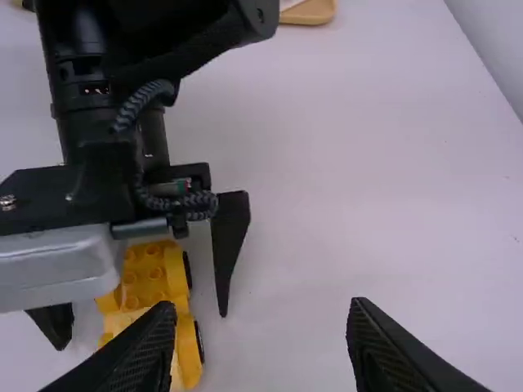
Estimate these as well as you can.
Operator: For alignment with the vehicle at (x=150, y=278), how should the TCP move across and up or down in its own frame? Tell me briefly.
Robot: The gripper should go 7.3 centimetres left and 6.2 centimetres down.
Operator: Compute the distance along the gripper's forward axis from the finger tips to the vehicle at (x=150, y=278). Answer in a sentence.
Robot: Only counting the approach direction, the vehicle at (x=150, y=278) is forward of the fingertip plane by 9.2 centimetres.
